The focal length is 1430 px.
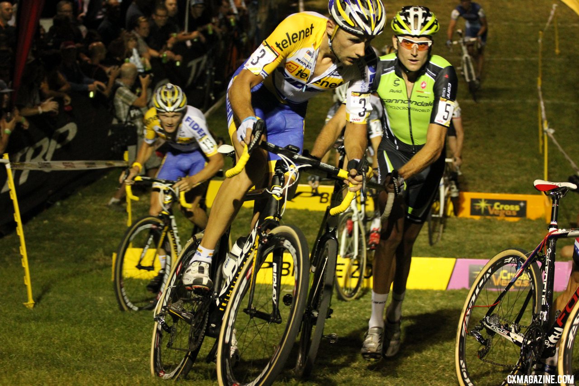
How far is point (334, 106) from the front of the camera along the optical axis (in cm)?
1942

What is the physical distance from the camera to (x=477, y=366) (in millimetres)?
10125

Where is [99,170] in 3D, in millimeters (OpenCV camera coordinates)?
(-3437, -401, 25984)

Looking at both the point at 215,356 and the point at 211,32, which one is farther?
the point at 211,32

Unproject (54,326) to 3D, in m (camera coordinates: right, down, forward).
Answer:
(-2.03, 1.15, 12.40)

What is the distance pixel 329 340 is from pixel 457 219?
49.2 ft

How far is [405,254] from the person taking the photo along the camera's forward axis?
1116 centimetres

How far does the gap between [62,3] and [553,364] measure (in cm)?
1594

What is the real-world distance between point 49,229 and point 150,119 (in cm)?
604

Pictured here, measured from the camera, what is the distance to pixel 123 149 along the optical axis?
22.9 metres

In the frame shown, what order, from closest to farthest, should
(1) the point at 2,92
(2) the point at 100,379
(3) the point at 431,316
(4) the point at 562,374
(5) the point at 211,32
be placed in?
(4) the point at 562,374
(2) the point at 100,379
(3) the point at 431,316
(1) the point at 2,92
(5) the point at 211,32

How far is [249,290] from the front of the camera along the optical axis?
8.33 meters

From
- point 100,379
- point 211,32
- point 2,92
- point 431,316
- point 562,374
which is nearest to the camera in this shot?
point 562,374

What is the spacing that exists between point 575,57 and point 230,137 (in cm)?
4108

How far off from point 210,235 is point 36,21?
10523 millimetres

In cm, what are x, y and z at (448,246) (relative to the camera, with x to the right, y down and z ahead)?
(233, 79, 2103)

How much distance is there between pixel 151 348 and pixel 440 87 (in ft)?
9.28

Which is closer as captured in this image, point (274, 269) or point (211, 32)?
point (274, 269)

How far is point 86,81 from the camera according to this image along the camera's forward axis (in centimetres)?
2245

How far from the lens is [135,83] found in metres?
24.5

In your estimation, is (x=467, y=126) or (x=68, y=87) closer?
(x=68, y=87)

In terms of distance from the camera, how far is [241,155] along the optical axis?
8.21m

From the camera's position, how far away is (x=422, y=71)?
10633 mm
